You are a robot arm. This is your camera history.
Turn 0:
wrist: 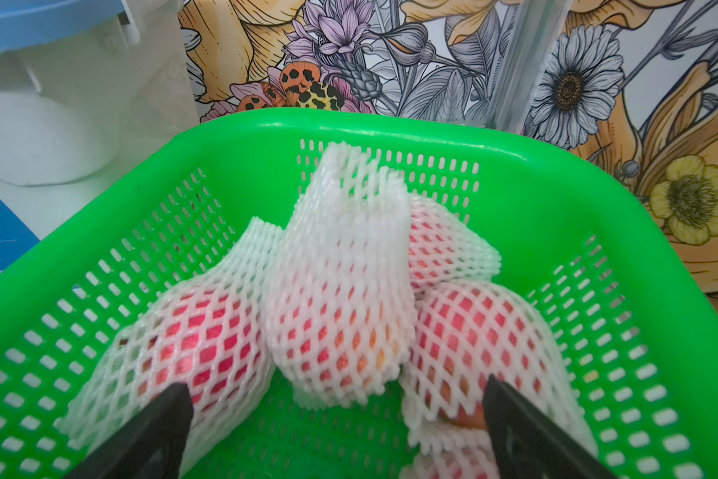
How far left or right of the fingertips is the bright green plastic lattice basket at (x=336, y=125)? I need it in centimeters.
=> left by 0.4
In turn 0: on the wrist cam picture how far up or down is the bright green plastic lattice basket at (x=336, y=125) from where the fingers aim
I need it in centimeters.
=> up by 4.7
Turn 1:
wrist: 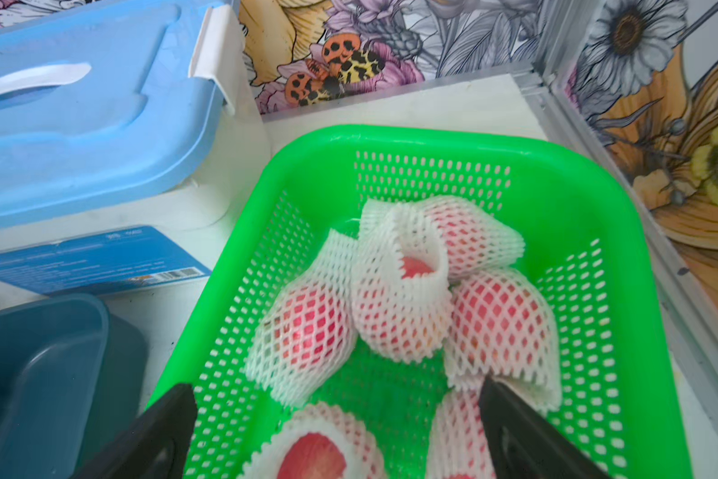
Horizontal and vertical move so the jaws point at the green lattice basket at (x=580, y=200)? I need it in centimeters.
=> right by 16.5, up by 0.6
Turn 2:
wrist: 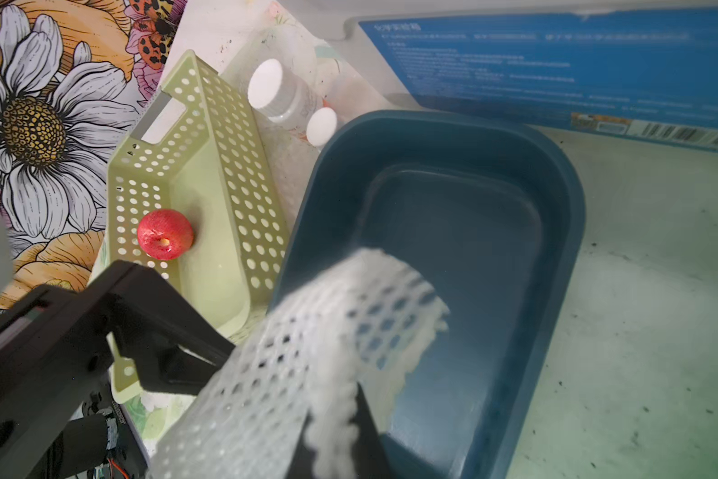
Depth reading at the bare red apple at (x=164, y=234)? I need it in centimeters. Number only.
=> 37.0
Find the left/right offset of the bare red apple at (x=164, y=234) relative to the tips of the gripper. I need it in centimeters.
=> left by 21.4
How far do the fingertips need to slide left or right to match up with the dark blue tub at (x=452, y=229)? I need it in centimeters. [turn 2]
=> right by 8.4
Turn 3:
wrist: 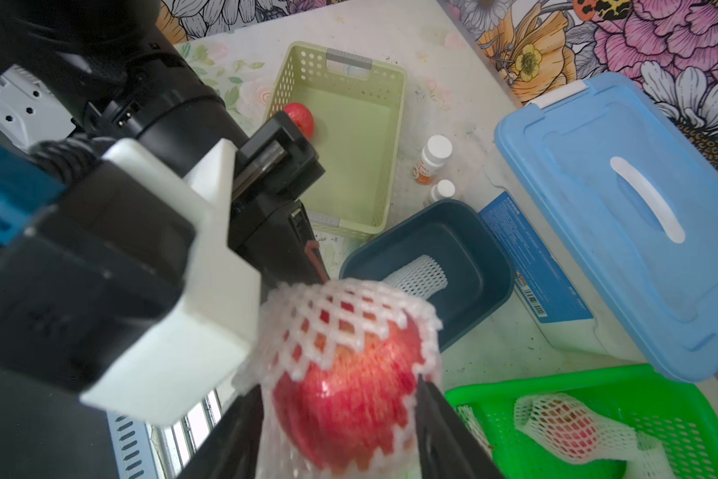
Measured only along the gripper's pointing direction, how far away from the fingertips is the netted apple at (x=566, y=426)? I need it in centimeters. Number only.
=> 17.5
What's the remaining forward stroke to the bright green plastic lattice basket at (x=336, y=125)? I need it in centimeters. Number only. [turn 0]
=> 16.2
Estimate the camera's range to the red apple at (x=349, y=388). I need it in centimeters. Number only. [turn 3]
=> 9.6
